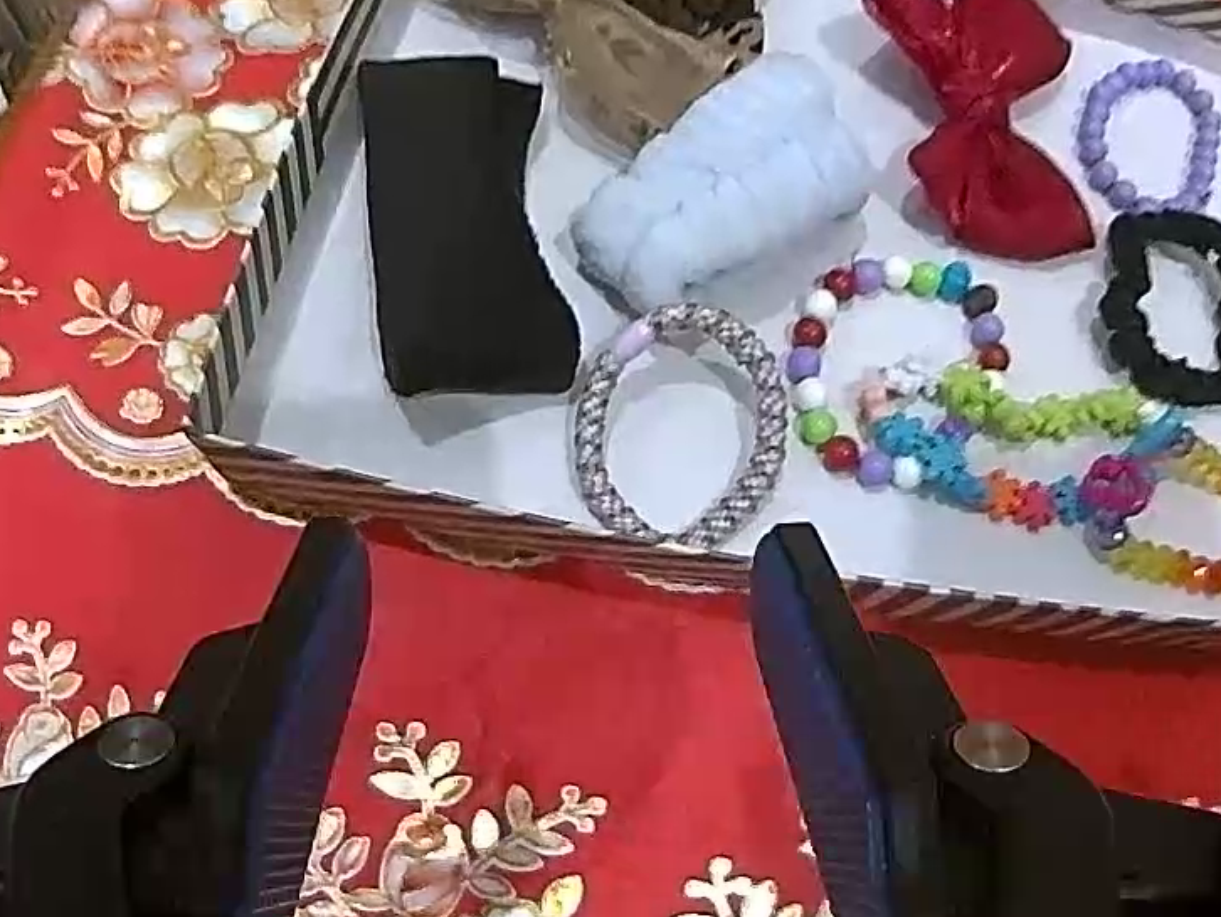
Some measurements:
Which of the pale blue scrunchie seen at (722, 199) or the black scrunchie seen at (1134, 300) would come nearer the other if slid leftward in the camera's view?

the black scrunchie

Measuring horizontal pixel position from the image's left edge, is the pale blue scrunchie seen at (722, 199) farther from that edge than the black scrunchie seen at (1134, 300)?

no

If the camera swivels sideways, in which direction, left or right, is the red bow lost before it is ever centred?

left

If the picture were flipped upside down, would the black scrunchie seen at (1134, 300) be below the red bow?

no

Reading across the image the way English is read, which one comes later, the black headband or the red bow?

the red bow

